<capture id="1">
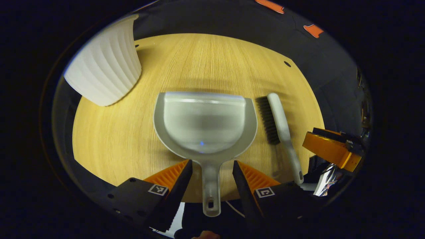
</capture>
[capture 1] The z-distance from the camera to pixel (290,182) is 61 mm.
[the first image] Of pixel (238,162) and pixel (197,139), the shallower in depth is pixel (238,162).
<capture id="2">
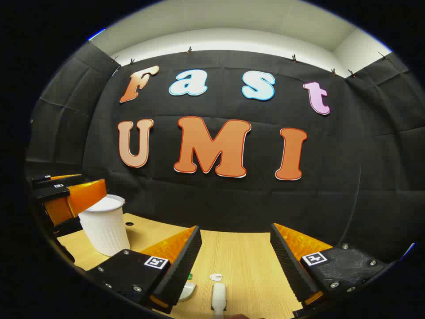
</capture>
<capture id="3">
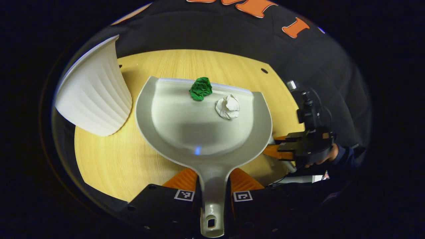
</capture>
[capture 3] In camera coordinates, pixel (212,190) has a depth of 84 mm.
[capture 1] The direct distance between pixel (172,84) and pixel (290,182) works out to 260 mm.
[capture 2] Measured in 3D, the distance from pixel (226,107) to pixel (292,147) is 342 mm.
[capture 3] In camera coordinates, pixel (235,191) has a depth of 66 mm.
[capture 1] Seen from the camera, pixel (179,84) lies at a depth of 205 mm.
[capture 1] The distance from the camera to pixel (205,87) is 211 mm.
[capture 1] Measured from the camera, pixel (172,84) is 203 mm away.
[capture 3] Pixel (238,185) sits 81 mm from the camera.
